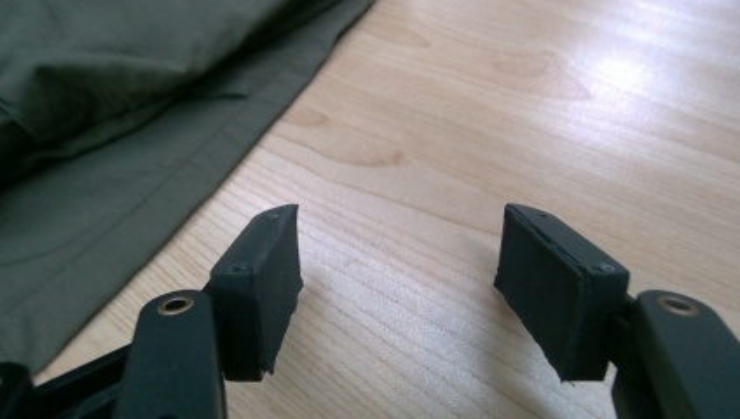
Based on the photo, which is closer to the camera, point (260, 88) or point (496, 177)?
point (496, 177)

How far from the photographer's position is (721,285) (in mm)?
107

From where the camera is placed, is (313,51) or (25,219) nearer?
(25,219)

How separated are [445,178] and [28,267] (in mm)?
137

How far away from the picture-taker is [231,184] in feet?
0.440

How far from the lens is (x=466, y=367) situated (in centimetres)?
10.1

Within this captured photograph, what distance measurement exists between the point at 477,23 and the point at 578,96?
0.187ft

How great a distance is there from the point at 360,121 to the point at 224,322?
97mm

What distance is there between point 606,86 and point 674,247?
6.7 cm

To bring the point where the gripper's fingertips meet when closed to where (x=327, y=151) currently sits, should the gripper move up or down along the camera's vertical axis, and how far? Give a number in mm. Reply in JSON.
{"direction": "up", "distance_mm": 28}

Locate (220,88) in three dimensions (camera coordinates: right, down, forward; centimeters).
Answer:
(-5.9, -4.8, 15.1)

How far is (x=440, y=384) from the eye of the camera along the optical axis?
0.099 meters

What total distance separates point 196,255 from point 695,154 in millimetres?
170

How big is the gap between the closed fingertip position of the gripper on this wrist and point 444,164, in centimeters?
3.5

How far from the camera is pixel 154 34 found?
13.3 centimetres

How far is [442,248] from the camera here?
0.118 metres

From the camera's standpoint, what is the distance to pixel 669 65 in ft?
0.489

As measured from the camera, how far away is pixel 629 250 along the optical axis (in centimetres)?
11.3

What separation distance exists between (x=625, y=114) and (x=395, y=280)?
0.106m

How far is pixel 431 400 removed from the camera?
9.7 centimetres

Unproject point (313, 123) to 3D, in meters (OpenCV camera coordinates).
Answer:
(-0.022, -0.033, 0.146)

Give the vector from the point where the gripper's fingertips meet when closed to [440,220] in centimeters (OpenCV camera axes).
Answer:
(1.4, -0.3, 1.0)

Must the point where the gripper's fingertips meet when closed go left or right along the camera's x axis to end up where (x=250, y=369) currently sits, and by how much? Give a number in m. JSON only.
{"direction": "left", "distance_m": 0.030}

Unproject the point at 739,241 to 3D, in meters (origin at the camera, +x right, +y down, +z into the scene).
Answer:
(0.110, 0.010, 0.112)

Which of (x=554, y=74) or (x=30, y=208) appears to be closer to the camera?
(x=30, y=208)
